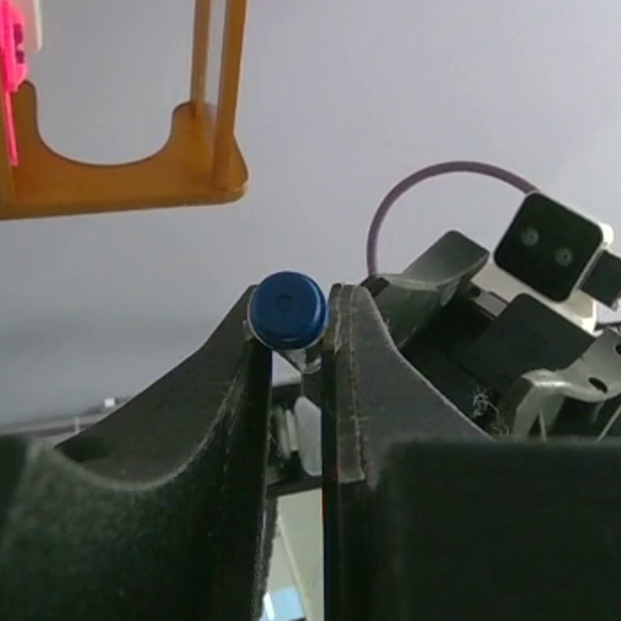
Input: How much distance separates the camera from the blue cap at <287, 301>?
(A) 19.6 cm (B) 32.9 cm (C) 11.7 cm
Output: C
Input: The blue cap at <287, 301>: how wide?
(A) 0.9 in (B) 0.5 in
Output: B
